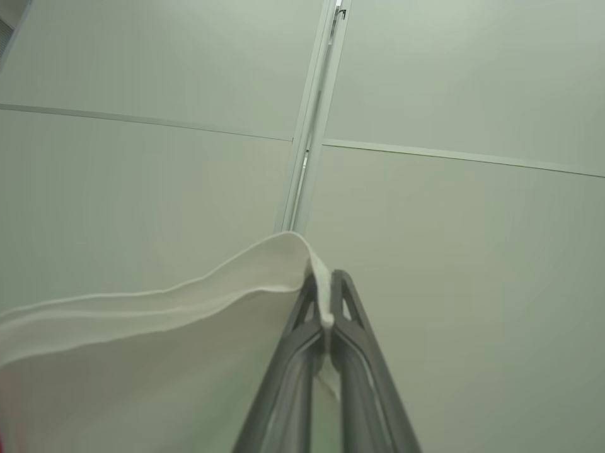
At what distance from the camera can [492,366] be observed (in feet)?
1.971

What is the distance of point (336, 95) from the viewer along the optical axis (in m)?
0.846

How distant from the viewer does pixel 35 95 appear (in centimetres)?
102.2

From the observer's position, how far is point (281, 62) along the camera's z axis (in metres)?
0.921

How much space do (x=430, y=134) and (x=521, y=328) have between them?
49.3 centimetres

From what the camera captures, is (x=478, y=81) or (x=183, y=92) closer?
(x=478, y=81)

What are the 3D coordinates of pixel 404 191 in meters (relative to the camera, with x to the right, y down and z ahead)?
(0.245, -0.084, 0.743)

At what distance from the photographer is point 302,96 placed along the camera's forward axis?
87.4cm

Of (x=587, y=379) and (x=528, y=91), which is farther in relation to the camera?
(x=528, y=91)

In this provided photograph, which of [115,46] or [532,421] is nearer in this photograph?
[532,421]

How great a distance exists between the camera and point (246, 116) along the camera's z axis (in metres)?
0.882

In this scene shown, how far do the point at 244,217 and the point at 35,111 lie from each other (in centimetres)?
77.2

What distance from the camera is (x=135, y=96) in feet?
3.155

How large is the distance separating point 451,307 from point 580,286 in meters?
0.285

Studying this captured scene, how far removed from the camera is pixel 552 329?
603 mm

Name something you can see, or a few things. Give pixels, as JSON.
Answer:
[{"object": "garment", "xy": [140, 352]}]

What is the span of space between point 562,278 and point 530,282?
0.071 metres

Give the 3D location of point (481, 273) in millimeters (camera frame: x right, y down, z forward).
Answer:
(398, 104, 660)
